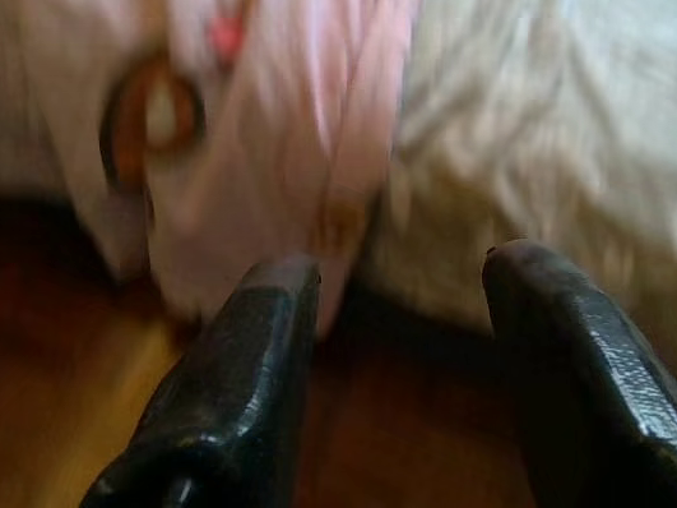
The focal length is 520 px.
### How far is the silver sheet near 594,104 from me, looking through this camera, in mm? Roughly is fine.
527

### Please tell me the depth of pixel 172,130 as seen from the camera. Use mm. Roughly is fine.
483

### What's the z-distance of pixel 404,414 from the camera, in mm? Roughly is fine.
854

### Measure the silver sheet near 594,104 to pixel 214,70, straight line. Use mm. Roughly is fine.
394

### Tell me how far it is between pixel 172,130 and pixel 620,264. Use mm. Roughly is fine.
444

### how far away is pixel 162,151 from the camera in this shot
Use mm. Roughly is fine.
499

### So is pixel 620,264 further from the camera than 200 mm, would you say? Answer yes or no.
yes

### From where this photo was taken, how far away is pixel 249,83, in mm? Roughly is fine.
476

